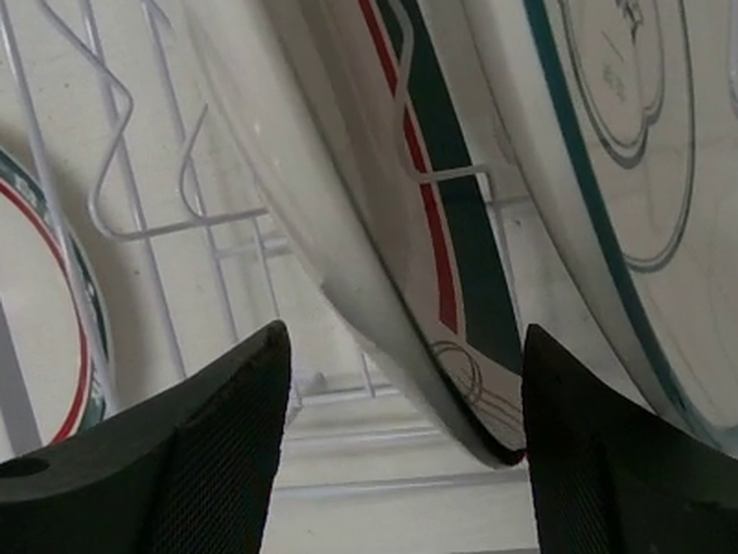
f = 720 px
- What is the depth value of pixel 164,113?
- 0.299 m
- Pixel 164,113 and pixel 532,295: distance?
- 0.165 m
- Estimate the distance from the camera to pixel 532,295.
- 0.267 m
- what is distance of pixel 140,398 to the camera
- 0.331 m
- What's the distance to pixel 448,490 from the camera position?
- 0.294 m
- How far away does pixel 639,505 sit from the point where this was shot?
- 0.066 m
